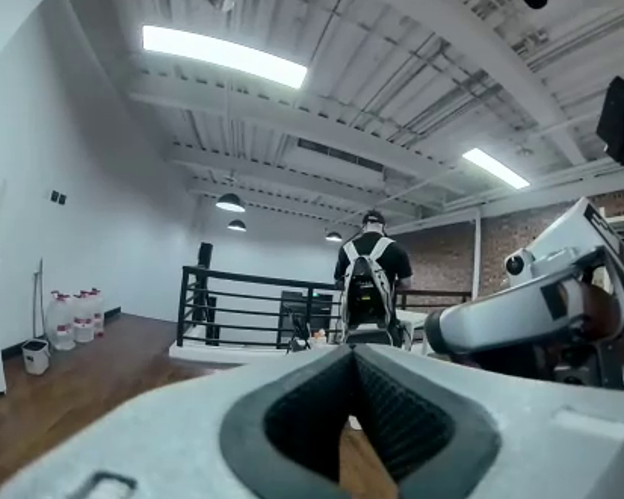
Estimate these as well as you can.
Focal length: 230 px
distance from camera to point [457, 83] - 1.58 m
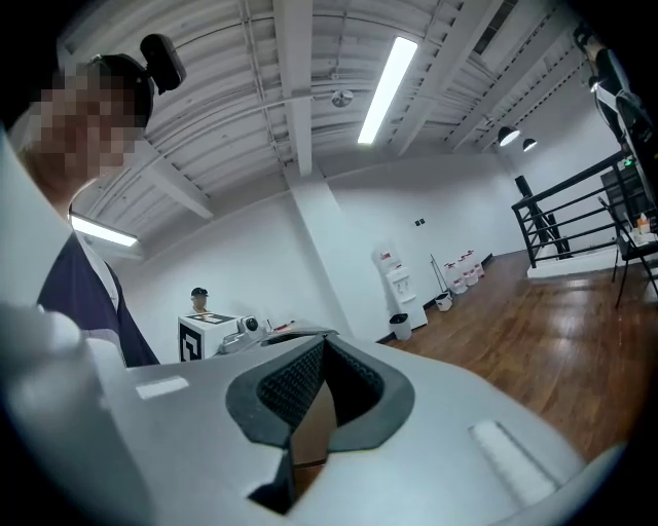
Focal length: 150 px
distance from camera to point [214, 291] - 2.04 m
